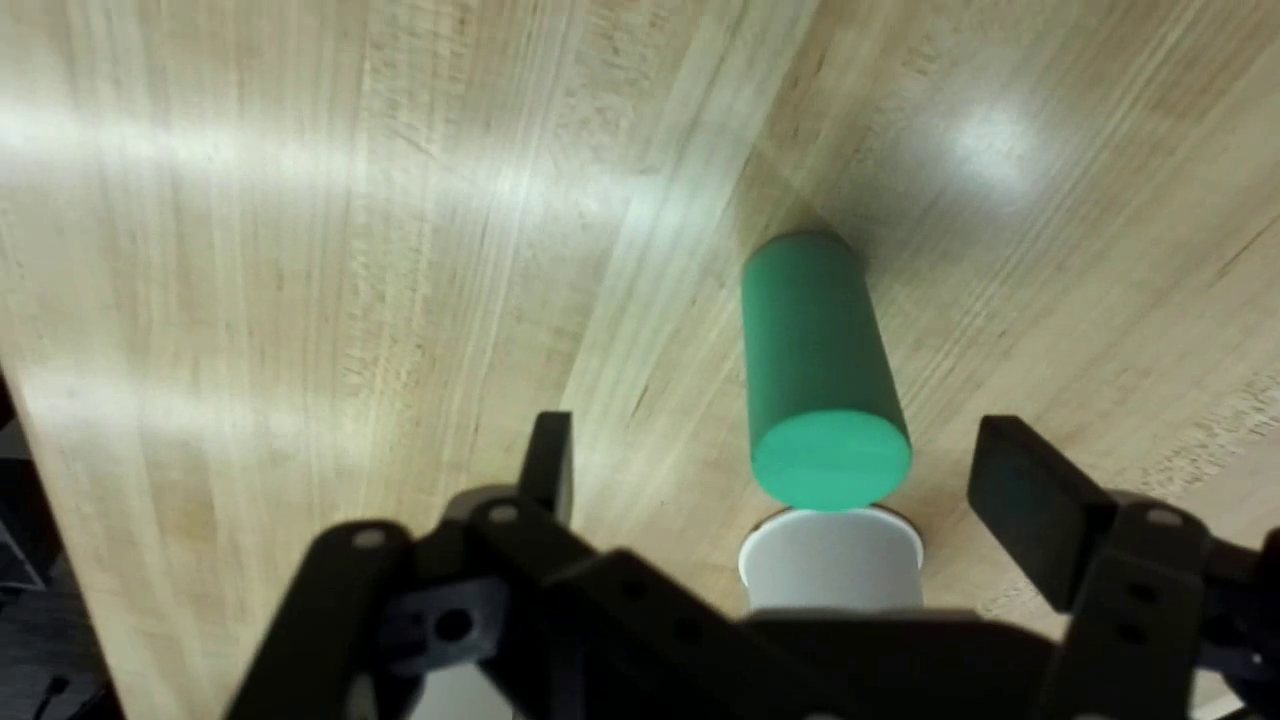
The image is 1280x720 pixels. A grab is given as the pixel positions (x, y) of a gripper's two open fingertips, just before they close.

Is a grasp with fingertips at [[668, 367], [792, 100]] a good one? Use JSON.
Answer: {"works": false, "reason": "misses"}

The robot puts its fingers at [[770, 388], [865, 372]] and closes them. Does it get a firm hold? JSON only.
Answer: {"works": false, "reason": "too_narrow"}

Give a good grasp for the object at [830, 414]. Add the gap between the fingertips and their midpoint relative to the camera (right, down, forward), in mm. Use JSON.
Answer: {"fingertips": [[706, 396], [935, 363]], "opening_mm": 59, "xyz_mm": [46, 5, 192]}

